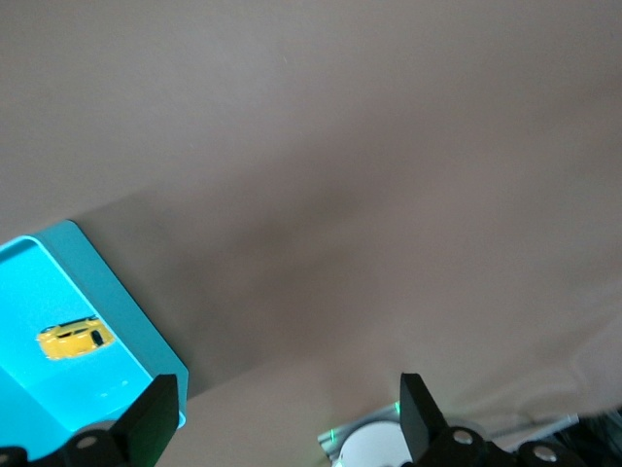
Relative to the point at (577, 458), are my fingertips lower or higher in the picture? higher
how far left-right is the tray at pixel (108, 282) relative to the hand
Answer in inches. 10.7 in to the left
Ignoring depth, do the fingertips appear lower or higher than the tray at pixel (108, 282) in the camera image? lower
